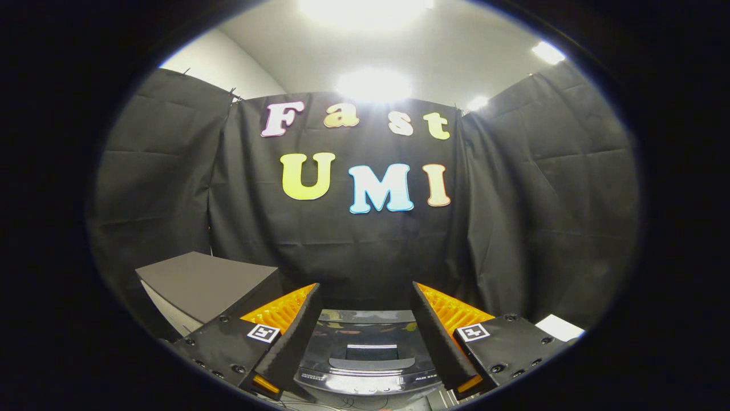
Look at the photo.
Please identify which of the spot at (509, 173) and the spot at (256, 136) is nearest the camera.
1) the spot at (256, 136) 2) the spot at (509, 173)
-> 2
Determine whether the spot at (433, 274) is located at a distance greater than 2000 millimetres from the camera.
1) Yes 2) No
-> 2
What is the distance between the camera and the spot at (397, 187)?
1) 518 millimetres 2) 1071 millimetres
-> 2
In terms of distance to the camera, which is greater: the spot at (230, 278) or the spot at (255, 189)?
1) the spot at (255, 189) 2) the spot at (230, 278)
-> 1
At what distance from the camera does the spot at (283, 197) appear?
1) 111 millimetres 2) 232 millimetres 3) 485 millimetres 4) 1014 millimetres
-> 4
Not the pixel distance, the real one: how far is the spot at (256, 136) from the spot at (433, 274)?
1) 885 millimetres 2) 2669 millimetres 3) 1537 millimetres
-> 3
